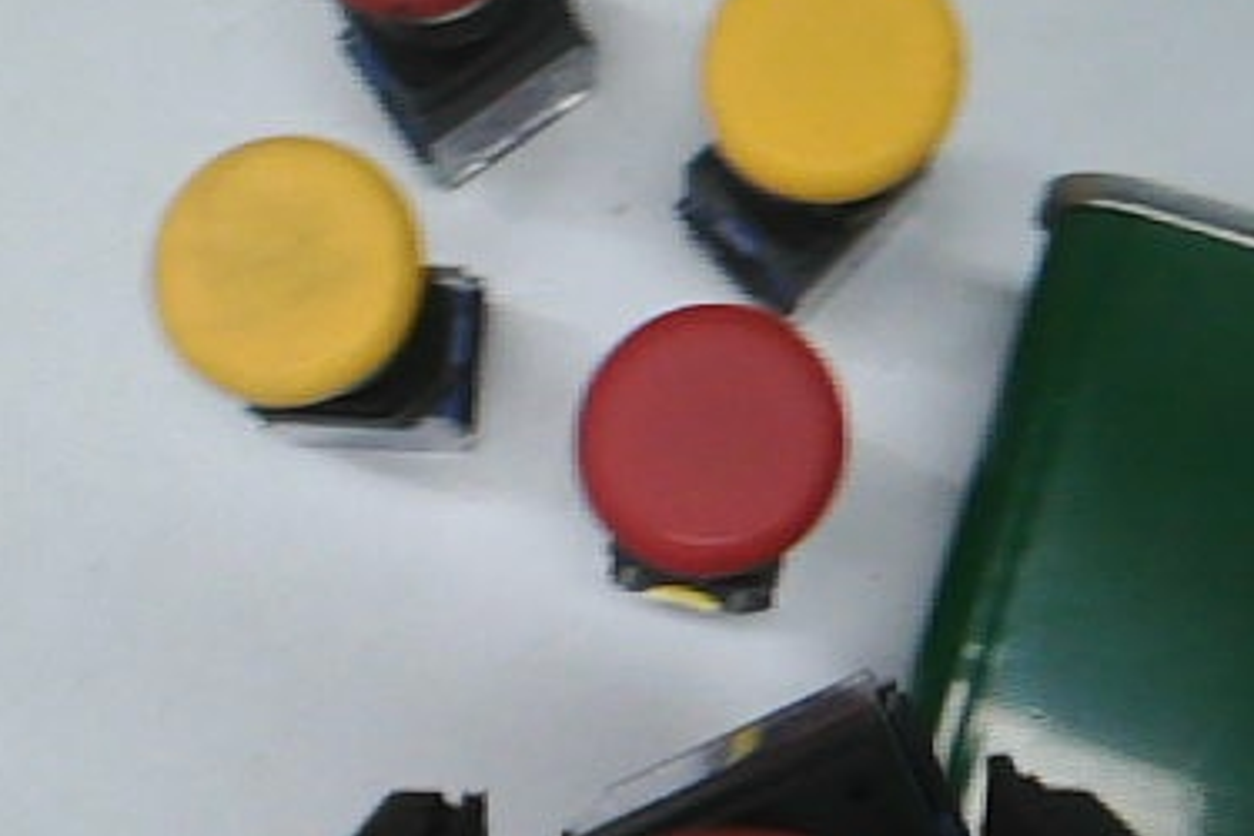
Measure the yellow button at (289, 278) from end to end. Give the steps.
Physical size ~ 3.8 cm
Edge pixels: (289, 138), (289, 406)
Size in pixels = 406 - 138 = 268 px
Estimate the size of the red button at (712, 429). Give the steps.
Physical size ~ 3.8 cm
Edge pixels: (712, 305), (712, 576)
Size in pixels = 576 - 305 = 271 px
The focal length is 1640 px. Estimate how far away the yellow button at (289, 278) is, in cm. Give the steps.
Distance = focal length * physical size / size in pixels = 1640 * 3.8 / 268 = 23.3 cm
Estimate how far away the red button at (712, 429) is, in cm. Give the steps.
Distance = focal length * physical size / size in pixels = 1640 * 3.8 / 271 = 23.0 cm
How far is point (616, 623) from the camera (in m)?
0.301
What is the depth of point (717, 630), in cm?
30.1
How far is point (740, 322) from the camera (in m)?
0.231
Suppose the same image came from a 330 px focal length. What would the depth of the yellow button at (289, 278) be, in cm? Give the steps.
Distance = focal length * physical size / size in pixels = 330 * 3.8 / 268 = 4.7 cm
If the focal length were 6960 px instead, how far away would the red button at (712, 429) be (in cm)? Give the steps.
Distance = focal length * physical size / size in pixels = 6960 * 3.8 / 271 = 97.6 cm
